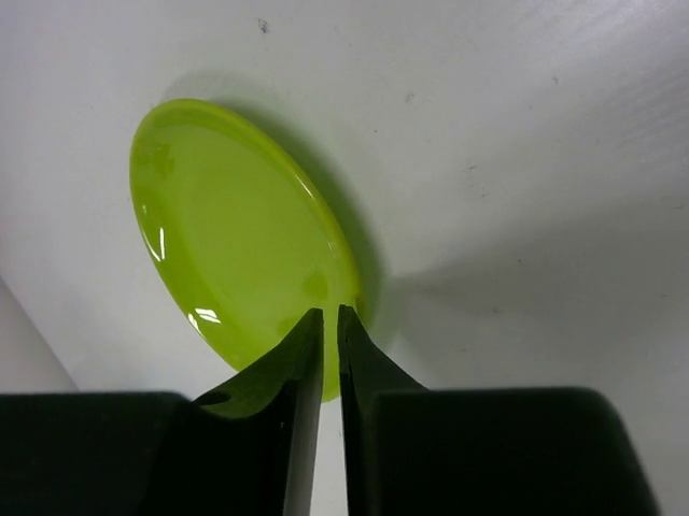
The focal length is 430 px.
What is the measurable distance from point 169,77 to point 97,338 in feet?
1.381

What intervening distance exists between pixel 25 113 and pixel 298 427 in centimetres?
37.4

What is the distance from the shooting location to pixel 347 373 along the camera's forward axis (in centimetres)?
9.0

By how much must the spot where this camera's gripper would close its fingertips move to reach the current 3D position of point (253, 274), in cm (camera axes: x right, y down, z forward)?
(-4.0, -1.3, 5.6)

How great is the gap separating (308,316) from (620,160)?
91 mm

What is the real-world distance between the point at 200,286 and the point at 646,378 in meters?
0.206

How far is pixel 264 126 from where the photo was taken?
164 mm

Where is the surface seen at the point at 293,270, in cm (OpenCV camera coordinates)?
(-2.3, 0.4, 18.2)

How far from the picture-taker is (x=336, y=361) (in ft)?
0.306

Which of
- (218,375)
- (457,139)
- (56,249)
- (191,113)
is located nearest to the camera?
(457,139)

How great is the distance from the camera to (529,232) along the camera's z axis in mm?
118

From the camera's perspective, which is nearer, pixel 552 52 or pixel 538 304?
pixel 552 52

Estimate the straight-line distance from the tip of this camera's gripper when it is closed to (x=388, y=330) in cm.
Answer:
3.3

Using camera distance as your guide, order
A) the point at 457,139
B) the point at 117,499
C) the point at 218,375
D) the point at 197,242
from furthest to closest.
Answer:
1. the point at 218,375
2. the point at 197,242
3. the point at 457,139
4. the point at 117,499

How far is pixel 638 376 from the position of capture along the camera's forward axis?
117 mm

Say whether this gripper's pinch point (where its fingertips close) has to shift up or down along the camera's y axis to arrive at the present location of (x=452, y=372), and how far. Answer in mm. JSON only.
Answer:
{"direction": "down", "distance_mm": 23}

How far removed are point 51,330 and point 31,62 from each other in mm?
562

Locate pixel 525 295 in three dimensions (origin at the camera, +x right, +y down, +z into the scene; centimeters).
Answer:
(5.4, 1.0, 12.8)

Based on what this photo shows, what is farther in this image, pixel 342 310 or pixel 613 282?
pixel 342 310

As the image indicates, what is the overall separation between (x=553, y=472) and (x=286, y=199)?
144mm

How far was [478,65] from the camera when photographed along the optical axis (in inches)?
4.19

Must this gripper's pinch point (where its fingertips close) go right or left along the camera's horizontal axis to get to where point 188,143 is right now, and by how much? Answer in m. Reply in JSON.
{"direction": "left", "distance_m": 0.063}

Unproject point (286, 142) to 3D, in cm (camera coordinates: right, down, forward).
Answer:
(-2.2, -4.5, 16.0)

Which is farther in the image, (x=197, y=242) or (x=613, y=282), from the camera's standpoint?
(x=197, y=242)

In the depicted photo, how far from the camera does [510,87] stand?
104 mm

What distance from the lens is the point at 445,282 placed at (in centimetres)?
14.4

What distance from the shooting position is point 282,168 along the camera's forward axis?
150mm
